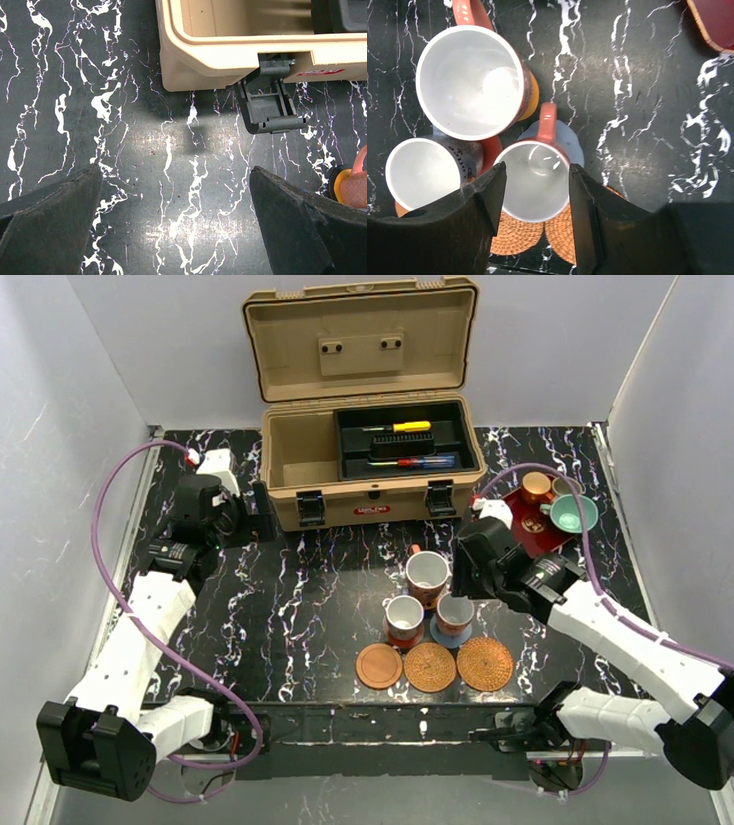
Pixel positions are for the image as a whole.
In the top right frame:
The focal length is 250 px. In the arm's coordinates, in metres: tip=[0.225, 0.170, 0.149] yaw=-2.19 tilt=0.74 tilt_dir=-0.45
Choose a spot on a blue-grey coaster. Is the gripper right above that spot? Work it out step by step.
Blue-grey coaster: pixel (570, 143)
Going straight down, the gripper lands at: (558, 138)
Offset right in the picture ≈ 0.013 m
Offset up in the picture ≈ -0.005 m
Picture right, in the arm's axes = (cos(yaw), sin(yaw)) = (cos(-2.19), sin(-2.19)) = (-0.580, -0.814)
Picture up, in the arm's axes = (-sin(yaw), cos(yaw)) = (0.814, -0.580)
Move = offset right × picture right + offset up × picture up = 0.013 × (-0.580, -0.814) + (-0.005) × (0.814, -0.580) = (-0.012, -0.008) m
Goal = tip + move = (0.225, 0.170) + (-0.012, -0.008) = (0.213, 0.162) m
Length of the move = √((-0.012)² + (-0.008)²) = 0.014 m
Lined up (within 0.02 m)? 0.014 < 0.02, so yes
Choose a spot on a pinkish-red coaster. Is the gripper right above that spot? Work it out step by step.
Pinkish-red coaster: pixel (488, 150)
Going straight down, the gripper lands at: (558, 138)
Offset right in the picture ≈ -0.081 m
Offset up in the picture ≈ -0.015 m
Picture right, in the arm's axes = (cos(yaw), sin(yaw)) = (cos(-2.19), sin(-2.19)) = (-0.580, -0.814)
Picture up, in the arm's axes = (-sin(yaw), cos(yaw)) = (0.814, -0.580)
Move = offset right × picture right + offset up × picture up = -0.081 × (-0.580, -0.814) + (-0.015) × (0.814, -0.580) = (0.035, 0.075) m
Goal = tip + move = (0.225, 0.170) + (0.035, 0.075) = (0.260, 0.245) m
Length of the move = √(0.035² + 0.075²) = 0.083 m
Lined up (within 0.02 m)? 0.083 ≥ 0.02, so no
